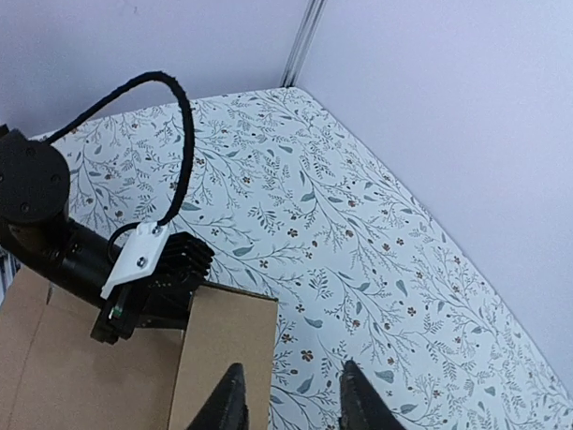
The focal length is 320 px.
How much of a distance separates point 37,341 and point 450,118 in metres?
0.753

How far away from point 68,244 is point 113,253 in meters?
0.038

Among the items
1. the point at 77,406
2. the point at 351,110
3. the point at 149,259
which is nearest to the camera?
the point at 149,259

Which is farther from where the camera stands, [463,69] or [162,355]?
[463,69]

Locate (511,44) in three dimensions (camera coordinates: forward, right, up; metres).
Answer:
(0.403, 0.391, 0.295)

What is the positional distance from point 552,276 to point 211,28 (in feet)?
2.856

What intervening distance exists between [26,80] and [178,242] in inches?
21.67

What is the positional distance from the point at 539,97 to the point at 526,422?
584mm

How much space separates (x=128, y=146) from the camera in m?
0.524

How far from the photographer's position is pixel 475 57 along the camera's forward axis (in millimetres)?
467

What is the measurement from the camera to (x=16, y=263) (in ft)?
1.078

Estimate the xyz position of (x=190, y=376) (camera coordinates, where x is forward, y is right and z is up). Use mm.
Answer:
(179, -61, -102)

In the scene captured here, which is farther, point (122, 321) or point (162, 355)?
point (162, 355)

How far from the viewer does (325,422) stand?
1.107ft

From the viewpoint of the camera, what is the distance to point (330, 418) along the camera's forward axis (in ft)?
1.124

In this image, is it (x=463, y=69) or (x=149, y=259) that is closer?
(x=149, y=259)

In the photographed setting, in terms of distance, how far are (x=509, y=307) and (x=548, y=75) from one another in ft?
1.534

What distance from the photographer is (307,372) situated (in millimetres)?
375

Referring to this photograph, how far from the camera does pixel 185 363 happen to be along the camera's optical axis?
183mm

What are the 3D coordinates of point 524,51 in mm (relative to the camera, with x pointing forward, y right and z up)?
(389, 408, 279)

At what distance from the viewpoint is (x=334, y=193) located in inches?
23.67

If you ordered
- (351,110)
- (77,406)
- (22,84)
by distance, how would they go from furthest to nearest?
1. (351,110)
2. (22,84)
3. (77,406)

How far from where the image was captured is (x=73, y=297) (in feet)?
1.062
